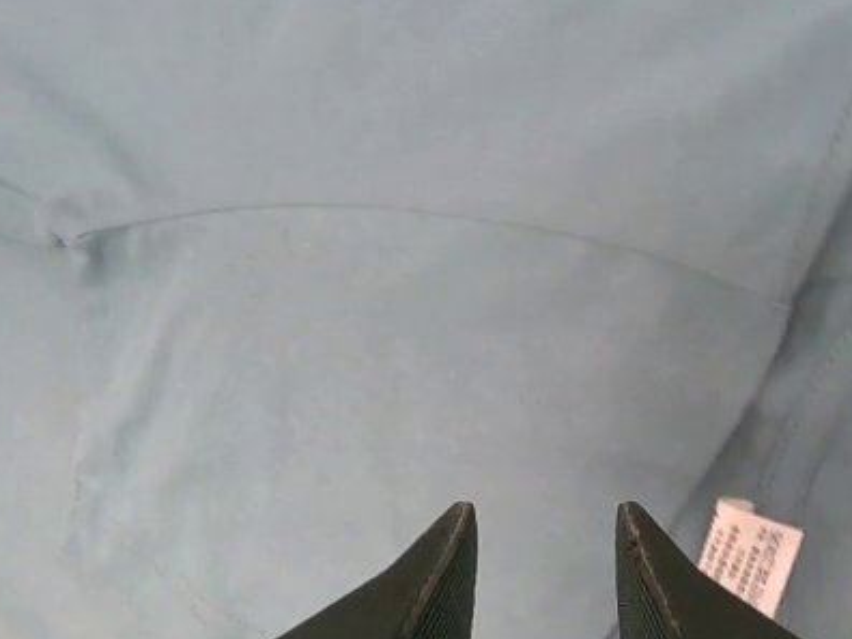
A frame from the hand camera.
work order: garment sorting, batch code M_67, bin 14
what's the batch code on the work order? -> the batch code is M_67.
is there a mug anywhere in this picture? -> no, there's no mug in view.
Determine the left-right offset of the white neck label seen at 749,558 from the fingertips. In millimeters, please. -> right 51
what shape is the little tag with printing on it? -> roughly rectangular
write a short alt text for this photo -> a gripper's two dark jaws hover over grey-blue fabric with curved seams and a small printed tag.
